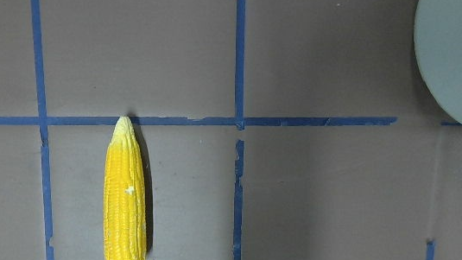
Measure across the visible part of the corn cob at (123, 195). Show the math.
Real size ≈ 4.8 cm
Opposite edges: (104, 195), (144, 195)
Size in the image = 144 − 104 = 40 px
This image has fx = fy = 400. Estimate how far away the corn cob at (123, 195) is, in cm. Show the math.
Distance = focal length × real size / size in the image = 400 × 4.8 / 40 = 48.0 cm
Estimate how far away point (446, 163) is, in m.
0.476
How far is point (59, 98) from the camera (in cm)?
48.2
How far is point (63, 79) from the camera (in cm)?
47.7
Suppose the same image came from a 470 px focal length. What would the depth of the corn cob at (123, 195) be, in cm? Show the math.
Distance = focal length × real size / size in the image = 470 × 4.8 / 40 = 56.4 cm
